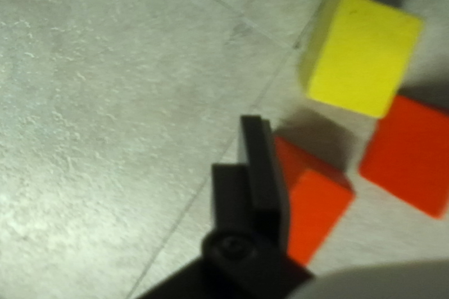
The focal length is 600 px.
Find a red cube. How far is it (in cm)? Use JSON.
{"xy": [421, 155], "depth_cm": 24.2}
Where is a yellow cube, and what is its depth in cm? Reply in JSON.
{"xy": [367, 58], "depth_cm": 21.5}
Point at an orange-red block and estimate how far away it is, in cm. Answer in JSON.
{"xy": [316, 200], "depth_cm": 23.4}
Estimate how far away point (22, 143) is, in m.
0.246
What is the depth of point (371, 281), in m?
0.078
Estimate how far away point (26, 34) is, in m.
0.233
